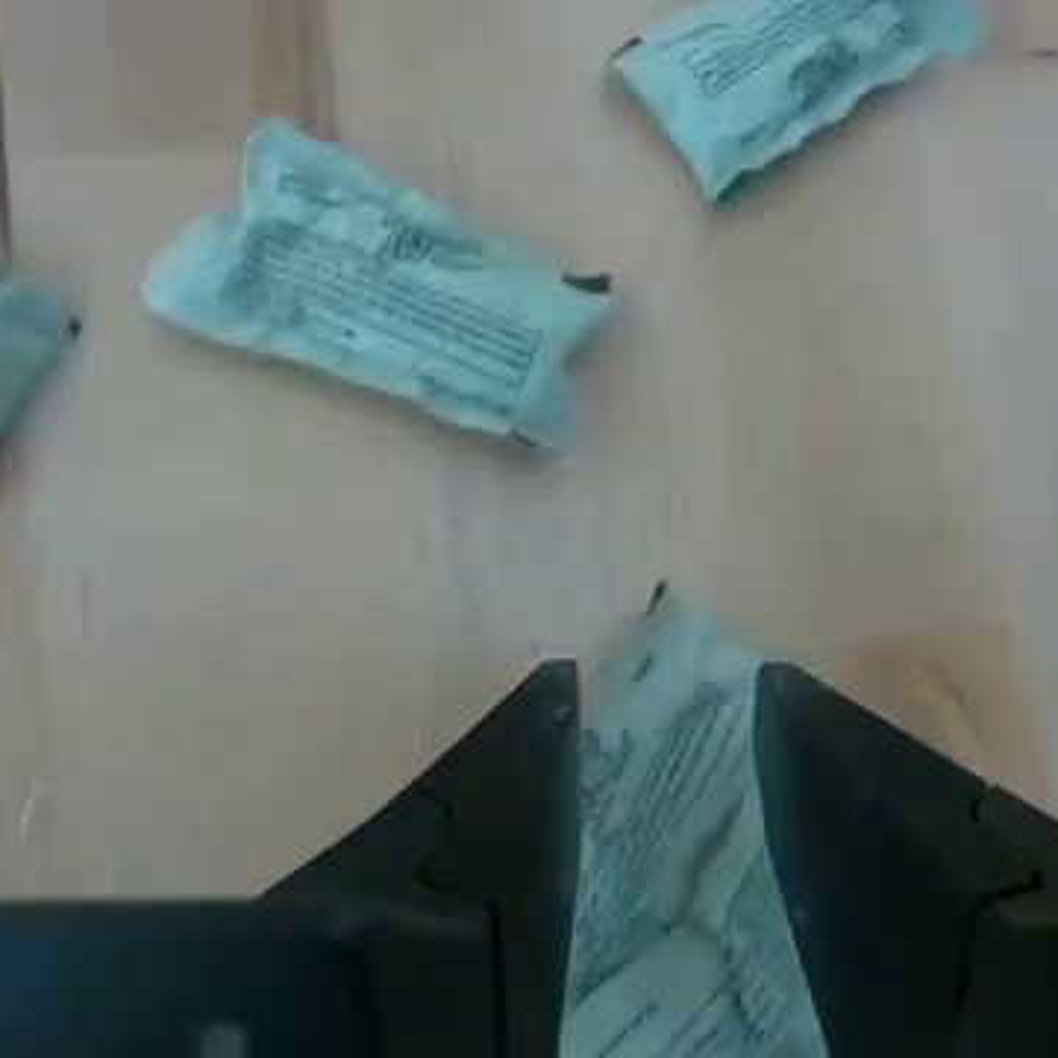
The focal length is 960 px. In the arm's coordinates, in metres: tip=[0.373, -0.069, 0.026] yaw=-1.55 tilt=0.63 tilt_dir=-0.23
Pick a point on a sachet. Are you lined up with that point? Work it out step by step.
Sachet: at (653, 839)
Spot straight below the gripper: (642, 714)
Gap right in the image ≈ 0.002 m
Gap up in the image ≈ -0.016 m
Image right, in the arm's axes = (cos(yaw), sin(yaw)) = (cos(-1.55), sin(-1.55)) = (0.021, -1.000)
Image up, in the arm's axes = (-sin(yaw), cos(yaw)) = (1.000, 0.021)
Move = gap right × image right + gap up × image up = 0.002 × (0.021, -1.000) + (-0.016) × (1.000, 0.021) = (-0.016, -0.002) m
Target = tip + move = (0.373, -0.069) + (-0.016, -0.002) = (0.357, -0.071) m
Distance to move = √((-0.016)² + (-0.002)²) = 0.016 m
Lined up (within 0.02 m)? 0.016 < 0.02, so yes
